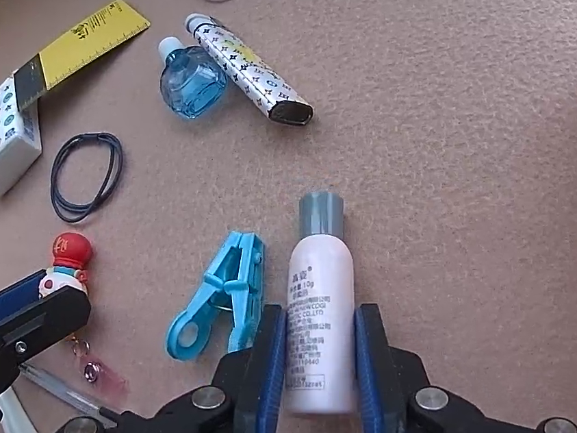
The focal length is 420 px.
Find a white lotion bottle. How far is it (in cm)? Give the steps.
Position in the image: (322, 269)
Edges: (287, 303), (353, 302)
Apparent size = √((353 − 287)² + (303 − 302)²) = 66 px
Actual size ≈ 1.9 cm
Distance = focal length × actual size / apparent size = 420 × 1.9 / 66 = 12.1 cm
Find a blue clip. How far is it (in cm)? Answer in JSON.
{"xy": [231, 281], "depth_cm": 13.8}
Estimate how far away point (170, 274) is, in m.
0.163
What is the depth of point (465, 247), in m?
0.132
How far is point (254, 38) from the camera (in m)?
0.190
